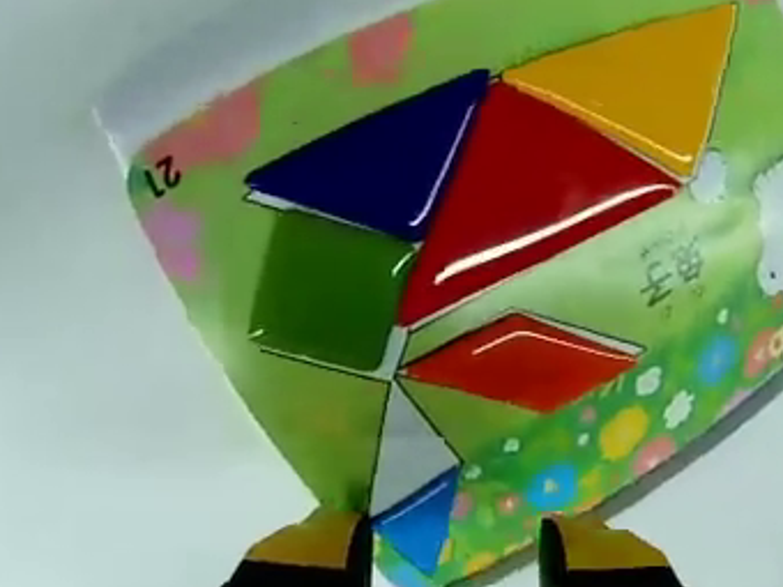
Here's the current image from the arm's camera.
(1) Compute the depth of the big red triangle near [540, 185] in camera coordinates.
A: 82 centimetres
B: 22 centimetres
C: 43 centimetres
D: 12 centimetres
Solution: D
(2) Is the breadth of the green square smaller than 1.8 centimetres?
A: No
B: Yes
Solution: A
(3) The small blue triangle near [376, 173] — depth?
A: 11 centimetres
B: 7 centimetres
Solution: A
